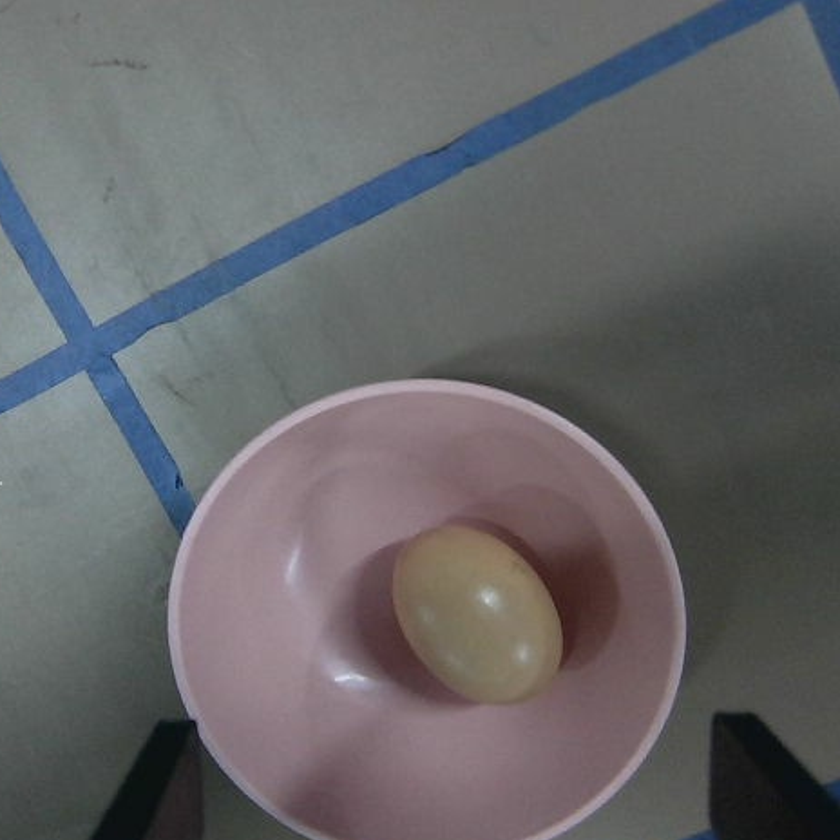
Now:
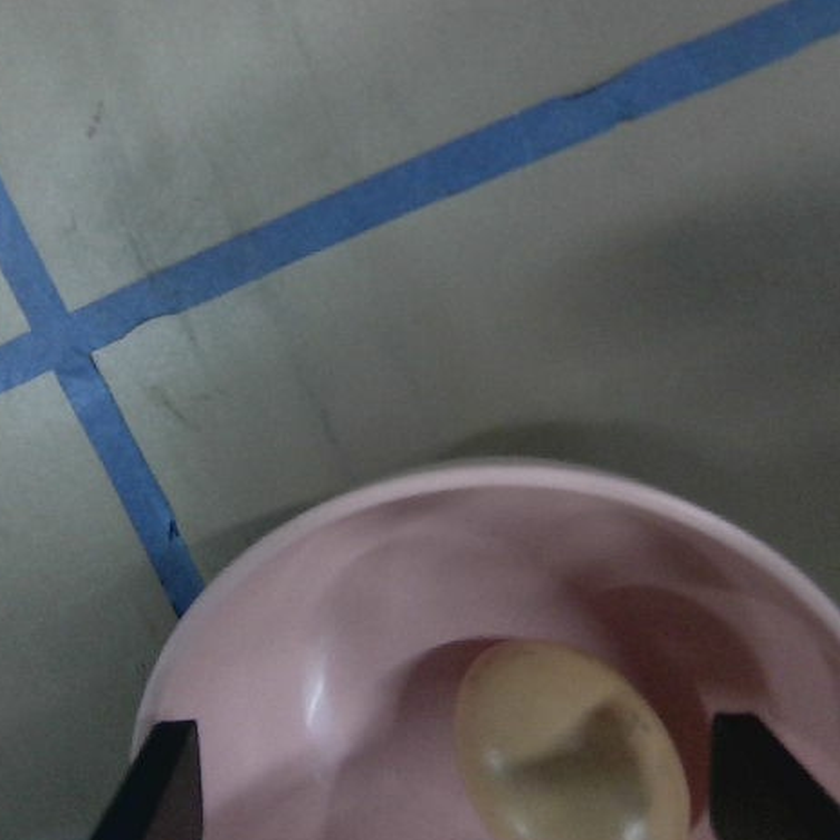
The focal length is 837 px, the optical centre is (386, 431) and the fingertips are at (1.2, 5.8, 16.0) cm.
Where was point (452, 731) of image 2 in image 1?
[394, 603]
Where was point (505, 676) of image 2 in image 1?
[424, 550]
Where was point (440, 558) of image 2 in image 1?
[374, 480]
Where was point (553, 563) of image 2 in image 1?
[453, 476]
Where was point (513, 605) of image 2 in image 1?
[431, 512]
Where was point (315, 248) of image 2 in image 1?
[268, 268]
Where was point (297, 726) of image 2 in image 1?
[282, 618]
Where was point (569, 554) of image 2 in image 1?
[463, 467]
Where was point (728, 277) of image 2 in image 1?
[551, 267]
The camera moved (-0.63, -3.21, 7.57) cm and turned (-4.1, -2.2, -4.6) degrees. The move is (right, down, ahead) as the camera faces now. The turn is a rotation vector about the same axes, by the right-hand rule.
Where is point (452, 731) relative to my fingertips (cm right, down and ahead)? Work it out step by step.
Same point in image 1: (394, 603)
Lens distortion: small
Corrected for the turn = (394, 603) rotated by (4.1, 2.2, 4.6) degrees = (415, 543)
Shift in y = 543 − 731 = -188 px
Pixels from centre = 543 − 431 = 112 px
Depth = (focal length × move down − pixels from centre × move ahead) / shift = (837 × (-3.21) − 112 × 7.57) / (-188) = (-2686.77 − 847.84) / (-188) = -3534.61 / (-188) = 18.8 cm
Right of the camera = (x − centre x) × depth / focal length = (452 − 386) × 18.8 / 837 = 1.5 cm
Down from the camera = (y − centre y) × depth / focal length = (731 − 431) × 18.8 / 837 = 6.7 cm
Offset = (right, down, depth) − fingertips = (1.5, 6.7, 18.8) − (1.2, 5.8, 16.0) = (0.3, 0.9, 2.8) cm
Between the fingers? no
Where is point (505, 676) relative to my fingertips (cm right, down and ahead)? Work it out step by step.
Same point in image 1: (424, 550)
Lens distortion: small
Corrected for the turn = (424, 550) rotated by (4.1, 2.2, 4.6) degrees = (449, 494)
Shift in y = 494 − 676 = -182 px
Pixels from centre = 494 − 431 = 63 px
Depth = (focal length × move down − pixels from centre × move ahead) / shift = (837 × (-3.21) − 63 × 7.57) / (-182) = (-2686.77 − 476.91) / (-182) = -3163.68 / (-182) = 17.4 cm
Right of the camera = (x − centre x) × depth / focal length = (505 − 386) × 17.4 / 837 = 2.5 cm
Down from the camera = (y − centre y) × depth / focal length = (676 − 431) × 17.4 / 837 = 5.1 cm
Offset = (right, down, depth) − fingertips = (2.5, 5.1, 17.4) − (1.2, 5.8, 16.0) = (1.3, -0.7, 1.4) cm
Between the fingers? maybe
